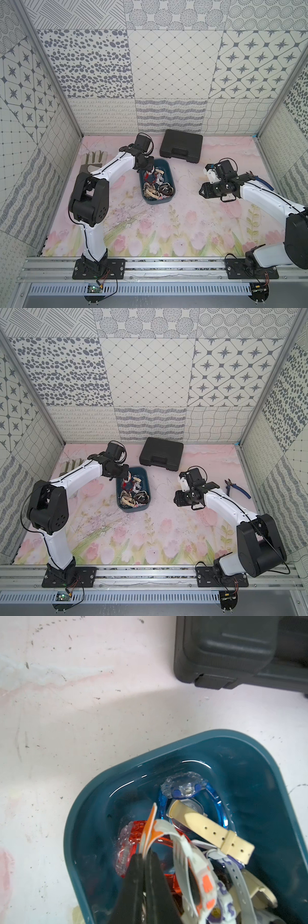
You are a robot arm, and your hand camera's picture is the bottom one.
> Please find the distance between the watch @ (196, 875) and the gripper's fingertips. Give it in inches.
Distance is 1.2 inches.
